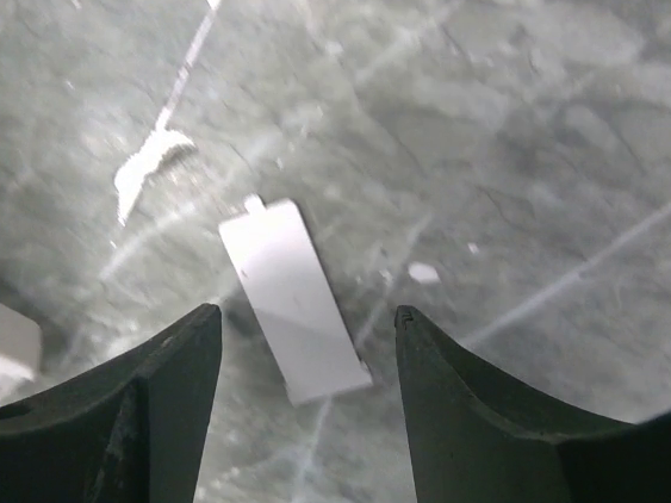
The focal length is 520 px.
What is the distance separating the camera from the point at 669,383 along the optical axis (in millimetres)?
152

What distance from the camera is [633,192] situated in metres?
0.137

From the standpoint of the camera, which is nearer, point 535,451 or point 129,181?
point 535,451

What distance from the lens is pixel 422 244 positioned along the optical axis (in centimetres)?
14.6

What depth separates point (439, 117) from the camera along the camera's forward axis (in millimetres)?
135

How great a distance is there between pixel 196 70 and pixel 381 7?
0.051 meters

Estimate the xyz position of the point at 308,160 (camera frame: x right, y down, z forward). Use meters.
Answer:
(-0.008, -0.025, 0.142)

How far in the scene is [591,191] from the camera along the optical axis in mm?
138

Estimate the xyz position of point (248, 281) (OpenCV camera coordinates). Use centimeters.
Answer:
(-2.6, 0.9, 15.4)

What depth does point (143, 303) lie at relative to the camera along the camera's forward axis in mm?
160

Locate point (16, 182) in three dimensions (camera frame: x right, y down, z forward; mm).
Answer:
(-96, -20, 151)

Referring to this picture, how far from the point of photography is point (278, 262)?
0.152 meters

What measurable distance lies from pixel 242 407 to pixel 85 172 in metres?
0.087

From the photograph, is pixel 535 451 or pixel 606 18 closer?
pixel 535 451

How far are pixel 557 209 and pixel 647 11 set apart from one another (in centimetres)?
5.1

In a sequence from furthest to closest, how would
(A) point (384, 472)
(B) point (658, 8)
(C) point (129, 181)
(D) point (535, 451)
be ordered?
(A) point (384, 472) → (C) point (129, 181) → (B) point (658, 8) → (D) point (535, 451)

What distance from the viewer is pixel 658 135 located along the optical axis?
0.132 m

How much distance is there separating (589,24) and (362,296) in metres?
0.091

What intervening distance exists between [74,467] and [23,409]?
0.057 ft

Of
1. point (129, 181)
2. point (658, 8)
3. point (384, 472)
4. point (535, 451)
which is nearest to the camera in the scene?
point (535, 451)

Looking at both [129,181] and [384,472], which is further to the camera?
[384,472]

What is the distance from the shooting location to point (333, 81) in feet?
0.442
